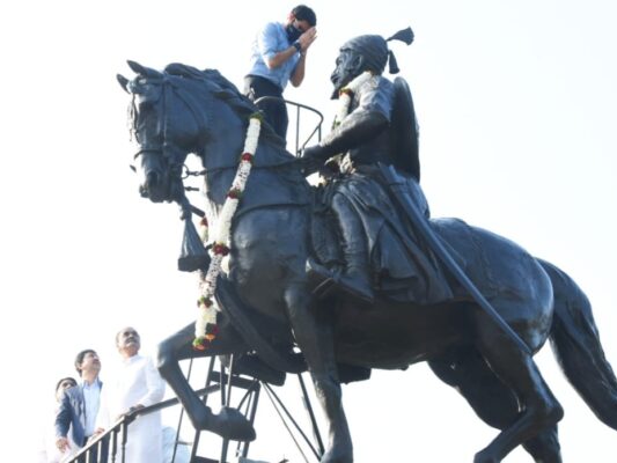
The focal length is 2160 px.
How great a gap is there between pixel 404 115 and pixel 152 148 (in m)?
2.20

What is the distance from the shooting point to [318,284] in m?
16.8

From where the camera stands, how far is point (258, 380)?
58.8 ft

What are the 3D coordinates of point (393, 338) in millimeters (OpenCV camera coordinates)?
(678, 859, 17311)

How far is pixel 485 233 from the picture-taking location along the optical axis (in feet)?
59.1

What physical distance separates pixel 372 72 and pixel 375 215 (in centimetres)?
169

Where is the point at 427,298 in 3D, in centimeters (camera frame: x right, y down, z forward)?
(94, 53, 1706)

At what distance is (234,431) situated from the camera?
666 inches

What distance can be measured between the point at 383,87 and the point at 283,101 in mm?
1025

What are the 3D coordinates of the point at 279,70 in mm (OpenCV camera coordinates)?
(-260, -1452, 19407)

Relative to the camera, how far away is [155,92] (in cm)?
1750

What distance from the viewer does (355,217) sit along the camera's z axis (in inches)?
673

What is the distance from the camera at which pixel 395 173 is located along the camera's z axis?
17779 mm

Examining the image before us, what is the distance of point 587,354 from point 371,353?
2067mm

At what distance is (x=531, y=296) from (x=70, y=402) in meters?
4.35

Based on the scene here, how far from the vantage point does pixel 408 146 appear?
59.4 ft

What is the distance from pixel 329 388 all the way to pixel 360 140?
7.02 ft

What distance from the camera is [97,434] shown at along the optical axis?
18286 millimetres
